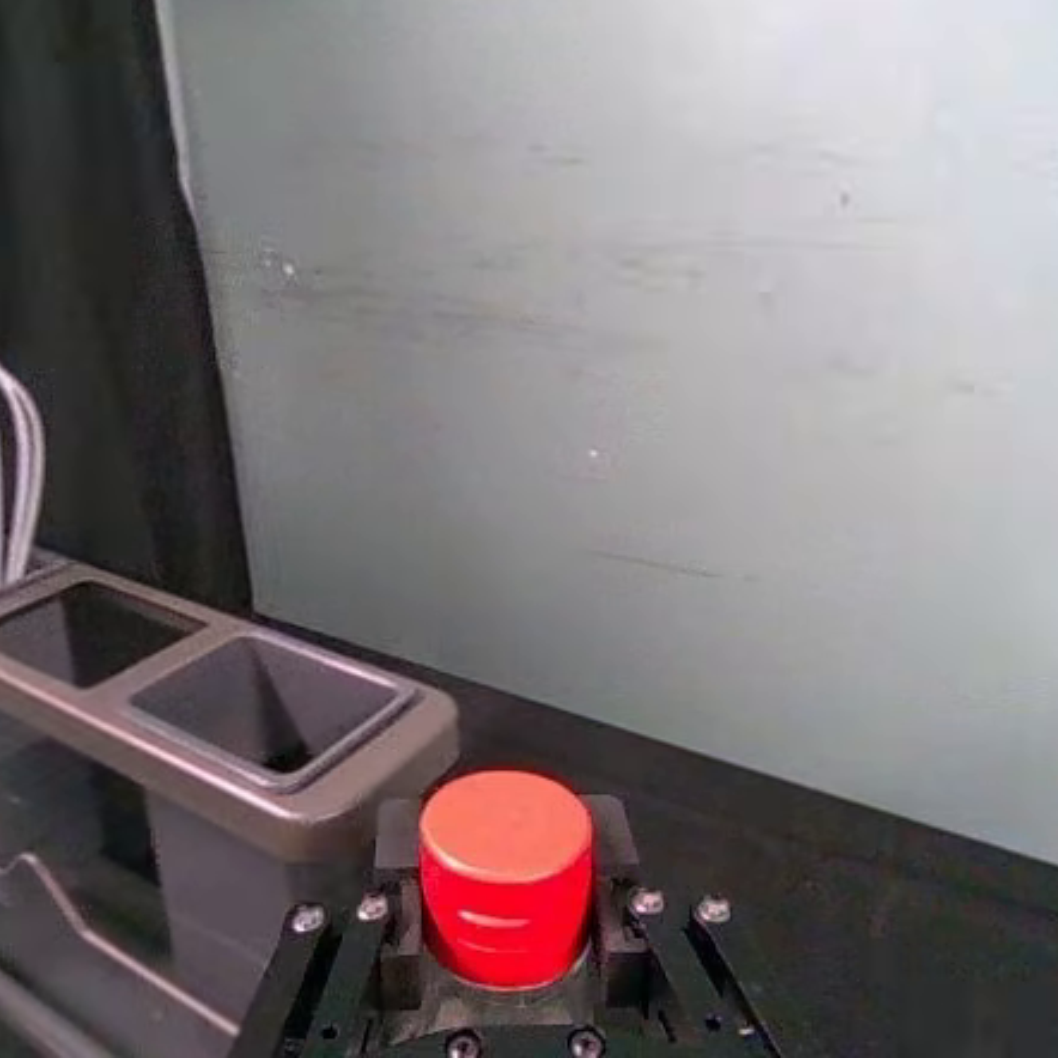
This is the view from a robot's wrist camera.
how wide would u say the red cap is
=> That'd be about 2.3 cm.
